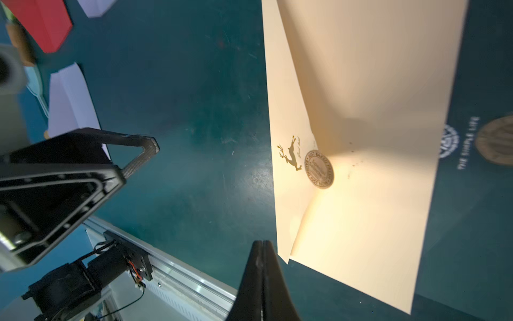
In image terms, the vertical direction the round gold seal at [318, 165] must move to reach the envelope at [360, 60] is up.
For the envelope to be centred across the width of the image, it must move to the left.
